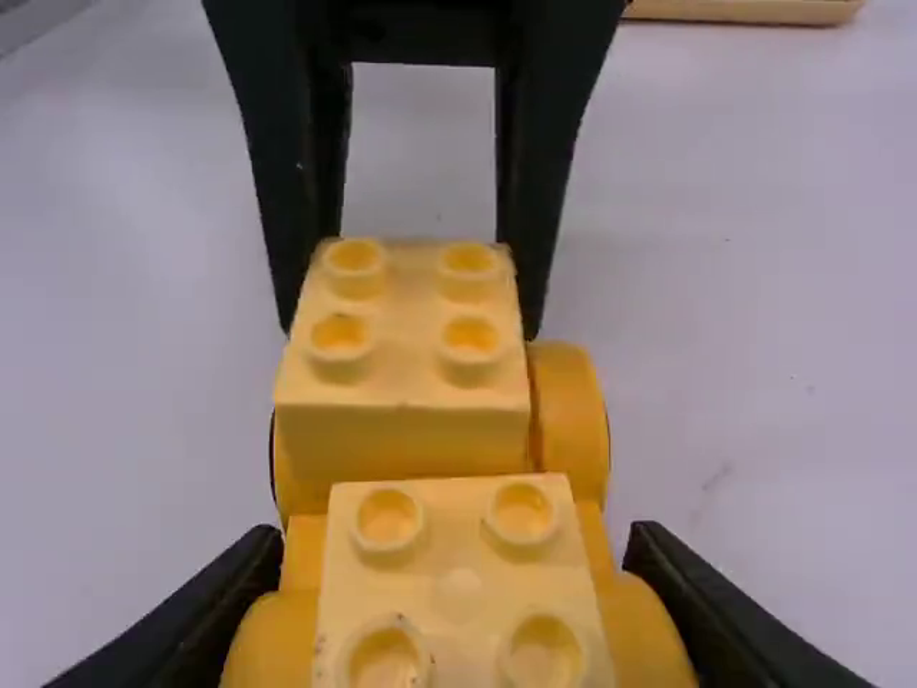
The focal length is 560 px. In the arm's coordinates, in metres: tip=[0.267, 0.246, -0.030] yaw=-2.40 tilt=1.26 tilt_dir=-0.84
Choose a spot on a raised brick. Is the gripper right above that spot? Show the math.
Raised brick: at (403, 373)
Where the gripper would land: (464, 556)
Error right in the picture ≈ -0.010 m
Error up in the picture ≈ 0.009 m
Picture right, in the arm's axes = (cos(yaw), sin(yaw)) = (cos(-2.40), sin(-2.40)) = (-0.737, -0.675)
Picture up, in the arm's axes = (-sin(yaw), cos(yaw)) = (0.675, -0.737)
Move = error right × picture right + error up × picture up = -0.010 × (-0.737, -0.675) + 0.009 × (0.675, -0.737) = (0.013, 0.000) m
Target = tip + move = (0.267, 0.246) + (0.013, 0.000) = (0.280, 0.246) m
Length of the move = √(0.013² + 0.000²) = 0.013 m
Lined up (within 0.02 m)? 0.013 < 0.02, so yes
